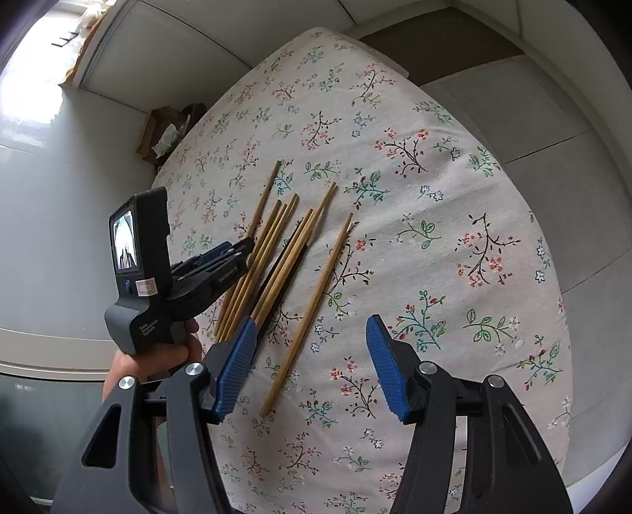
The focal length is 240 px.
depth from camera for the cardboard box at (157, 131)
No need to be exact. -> I'd say 62 centimetres.
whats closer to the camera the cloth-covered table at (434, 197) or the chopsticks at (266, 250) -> The cloth-covered table, by the look of it.
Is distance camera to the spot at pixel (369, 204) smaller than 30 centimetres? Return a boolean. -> true
